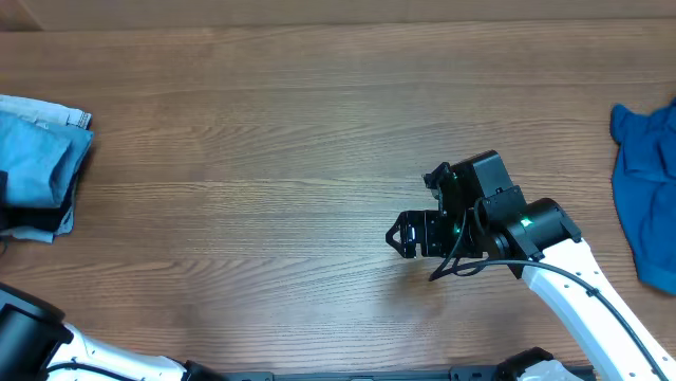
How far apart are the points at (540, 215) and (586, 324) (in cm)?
12.1
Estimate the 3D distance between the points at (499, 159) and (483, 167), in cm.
2.2
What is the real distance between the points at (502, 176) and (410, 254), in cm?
17.4
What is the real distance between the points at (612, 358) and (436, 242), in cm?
26.9
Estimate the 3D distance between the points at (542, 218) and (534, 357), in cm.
27.7
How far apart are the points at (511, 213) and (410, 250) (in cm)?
17.7
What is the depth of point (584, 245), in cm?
49.8
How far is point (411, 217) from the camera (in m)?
0.679
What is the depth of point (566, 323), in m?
0.493
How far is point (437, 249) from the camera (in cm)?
66.7
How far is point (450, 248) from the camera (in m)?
0.663
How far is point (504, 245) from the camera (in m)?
0.524
